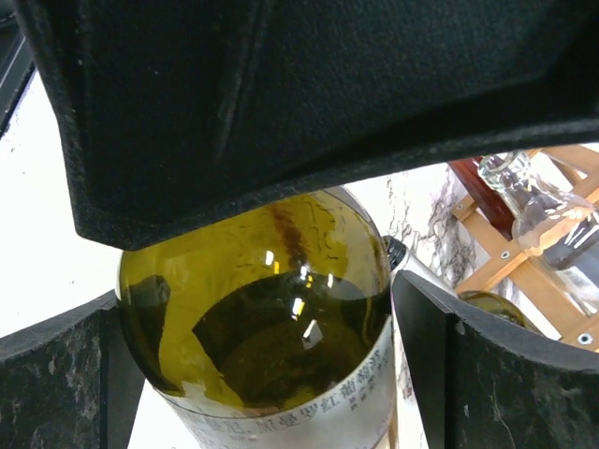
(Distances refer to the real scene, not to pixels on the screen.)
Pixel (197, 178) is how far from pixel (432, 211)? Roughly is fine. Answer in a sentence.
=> The straight-line distance between pixel (432, 211) and pixel (197, 178) is 40 centimetres.
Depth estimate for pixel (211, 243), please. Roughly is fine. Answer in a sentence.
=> Looking through the camera, pixel (211, 243) is about 9 centimetres away.
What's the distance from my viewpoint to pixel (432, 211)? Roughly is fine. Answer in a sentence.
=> Relative to the camera, pixel (432, 211) sits at a depth of 43 centimetres.
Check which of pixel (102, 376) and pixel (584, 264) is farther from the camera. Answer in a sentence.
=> From the camera's viewpoint, the farther of pixel (102, 376) and pixel (584, 264) is pixel (584, 264).
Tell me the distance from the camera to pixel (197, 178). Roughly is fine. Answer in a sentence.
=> Seen from the camera, pixel (197, 178) lies at a depth of 6 centimetres.
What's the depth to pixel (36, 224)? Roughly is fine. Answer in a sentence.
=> The scene depth at pixel (36, 224) is 24 centimetres.
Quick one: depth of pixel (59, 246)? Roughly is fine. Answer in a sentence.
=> The distance between the camera and pixel (59, 246) comes out to 25 centimetres.
